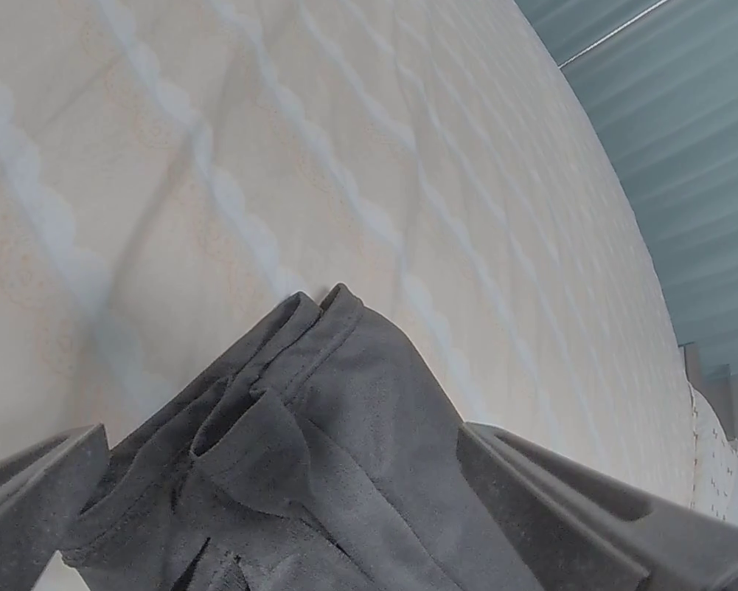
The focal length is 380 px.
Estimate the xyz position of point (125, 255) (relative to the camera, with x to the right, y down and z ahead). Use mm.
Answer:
(-91, -13, 125)

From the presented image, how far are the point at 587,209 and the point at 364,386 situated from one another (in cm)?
59.6

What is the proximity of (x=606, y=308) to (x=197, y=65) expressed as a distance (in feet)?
1.96

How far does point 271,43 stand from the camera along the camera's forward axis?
0.683 ft

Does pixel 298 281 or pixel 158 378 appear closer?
pixel 158 378

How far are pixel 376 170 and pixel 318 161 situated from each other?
48mm

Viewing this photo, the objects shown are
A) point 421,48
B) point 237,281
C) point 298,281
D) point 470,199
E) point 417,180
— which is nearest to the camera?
point 237,281

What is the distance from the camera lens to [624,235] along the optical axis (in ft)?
2.72

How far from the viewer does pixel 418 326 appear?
23.4 centimetres

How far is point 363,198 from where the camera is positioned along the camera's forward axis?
0.23 meters

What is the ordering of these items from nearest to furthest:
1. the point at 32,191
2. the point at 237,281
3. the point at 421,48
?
the point at 32,191, the point at 237,281, the point at 421,48

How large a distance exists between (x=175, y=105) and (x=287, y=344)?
12.6 cm

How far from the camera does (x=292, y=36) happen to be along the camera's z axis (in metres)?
0.22

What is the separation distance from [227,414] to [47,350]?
0.227 ft

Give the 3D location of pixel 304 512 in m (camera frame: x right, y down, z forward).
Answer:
(-0.023, 0.091, 0.150)

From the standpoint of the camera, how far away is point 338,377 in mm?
174

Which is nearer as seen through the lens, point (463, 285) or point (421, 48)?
point (463, 285)

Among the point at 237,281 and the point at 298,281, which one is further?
the point at 298,281

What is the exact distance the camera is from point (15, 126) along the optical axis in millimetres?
98

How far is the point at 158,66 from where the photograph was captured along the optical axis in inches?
5.87

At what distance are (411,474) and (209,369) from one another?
11.5 centimetres

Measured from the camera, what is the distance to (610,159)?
1.33 meters

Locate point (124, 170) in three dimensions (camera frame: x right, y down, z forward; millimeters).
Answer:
(-99, -50, 129)
